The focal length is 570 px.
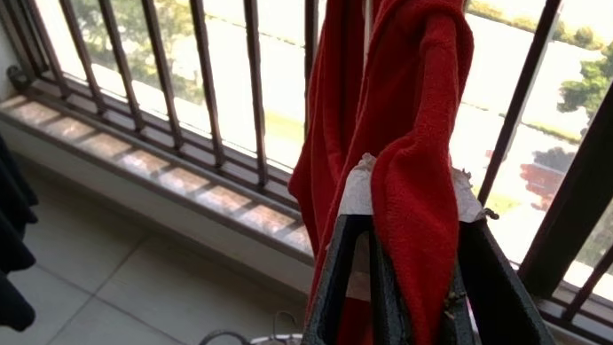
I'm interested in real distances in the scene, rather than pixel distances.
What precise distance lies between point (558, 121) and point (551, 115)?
0.055ft

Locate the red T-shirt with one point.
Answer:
[408, 147]

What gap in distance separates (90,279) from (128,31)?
2.270ft

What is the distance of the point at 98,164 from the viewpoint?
1583 mm

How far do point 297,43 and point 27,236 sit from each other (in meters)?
1.107

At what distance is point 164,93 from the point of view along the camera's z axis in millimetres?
1416

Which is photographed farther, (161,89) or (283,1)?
(161,89)

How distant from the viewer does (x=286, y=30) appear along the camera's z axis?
108.7 centimetres

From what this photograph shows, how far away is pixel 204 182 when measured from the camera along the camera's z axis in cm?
147.6

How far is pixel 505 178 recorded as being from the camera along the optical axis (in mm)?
1067

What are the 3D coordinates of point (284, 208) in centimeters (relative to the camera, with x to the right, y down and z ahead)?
(-5.2, 8.6, 137.9)

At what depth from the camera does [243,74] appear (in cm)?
124.2

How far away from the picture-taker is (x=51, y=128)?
63.81 inches

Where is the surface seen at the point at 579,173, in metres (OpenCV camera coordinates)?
(0.454, 0.000, 0.922)

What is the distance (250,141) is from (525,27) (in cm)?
71.9

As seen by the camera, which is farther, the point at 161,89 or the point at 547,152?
the point at 161,89

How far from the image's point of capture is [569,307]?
1115 millimetres

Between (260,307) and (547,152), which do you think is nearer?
(547,152)
